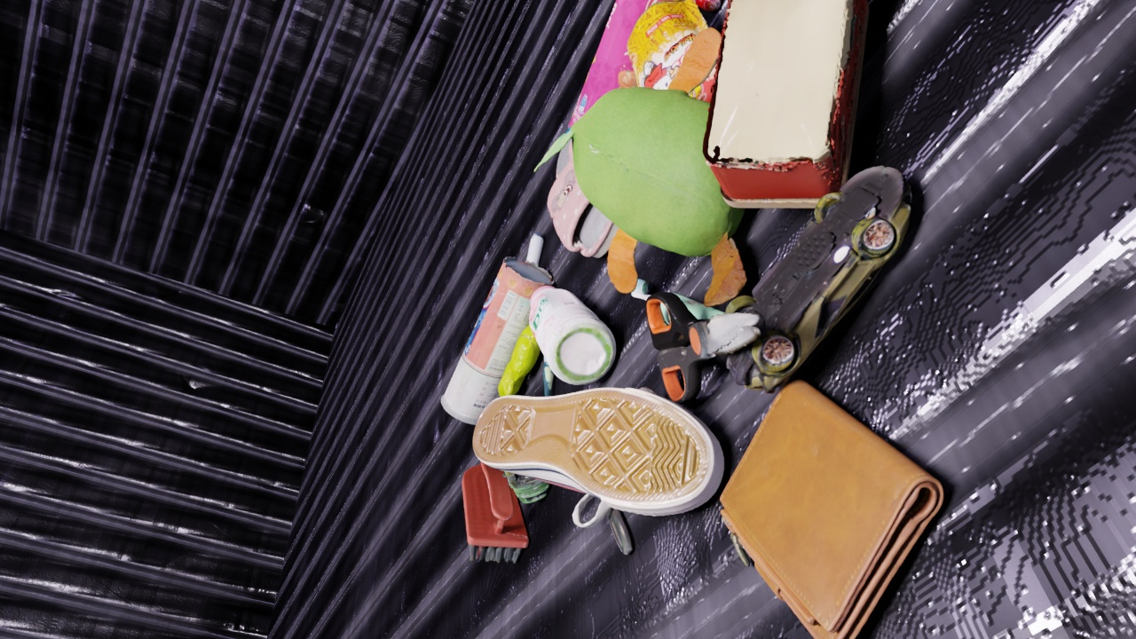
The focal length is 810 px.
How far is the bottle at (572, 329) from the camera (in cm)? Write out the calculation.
Opposite edges: (530, 298), (605, 376)
Physical size across the line of sight: about 11.3 cm
Size in the image = sqrt((605 - 530)^2 + (376 - 298)^2) = 108 px
Distance = focal length * physical size / size in the image = 810 * 11.3 / 108 = 84.8 cm
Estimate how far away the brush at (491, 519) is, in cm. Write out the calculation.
Opposite edges: (485, 464), (495, 562)
Physical size across the line of sight: about 10.7 cm
Size in the image = sqrt((495 - 485)^2 + (562 - 464)^2) = 99 px
Distance = focal length * physical size / size in the image = 810 * 10.7 / 99 = 87.5 cm
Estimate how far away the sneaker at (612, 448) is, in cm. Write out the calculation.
Opposite edges: (479, 461), (717, 439)
Physical size across the line of sight: about 19.0 cm
Size in the image = sqrt((717 - 479)^2 + (461 - 439)^2) = 239 px
Distance = focal length * physical size / size in the image = 810 * 19.0 / 239 = 64.4 cm
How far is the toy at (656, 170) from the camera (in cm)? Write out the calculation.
Opposite edges: (708, 27), (708, 305)
Physical size across the line of sight: about 22.6 cm
Size in the image = 305 - 27 = 278 px
Distance = focal length * physical size / size in the image = 810 * 22.6 / 278 = 65.8 cm
